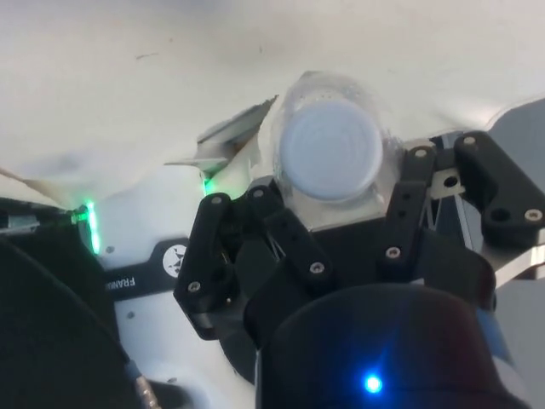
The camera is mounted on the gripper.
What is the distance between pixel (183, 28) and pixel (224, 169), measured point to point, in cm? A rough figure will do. 34 centimeters
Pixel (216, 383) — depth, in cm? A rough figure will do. 60 centimeters
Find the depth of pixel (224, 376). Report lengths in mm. 612 millimeters
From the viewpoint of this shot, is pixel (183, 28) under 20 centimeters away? Nope
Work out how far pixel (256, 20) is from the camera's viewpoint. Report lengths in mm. 320 millimeters
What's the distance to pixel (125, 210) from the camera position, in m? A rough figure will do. 0.58 meters
